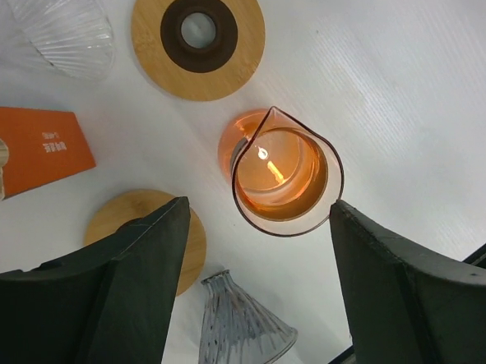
Q1. Where does the orange carafe at column 280, row 175 sit laterally compared with the fingertips?
A: left: 23 millimeters B: right: 23 millimeters
A1. B

Q2. how far till the fingertips are even with the dripper at column 58, row 18
A: 64 millimeters B: 200 millimeters C: 113 millimeters D: 352 millimeters
A2. B

Q3. In the approach direction, what's the distance between the fingertips and the orange carafe at column 280, row 175?
A: 124 millimeters B: 188 millimeters
A3. A

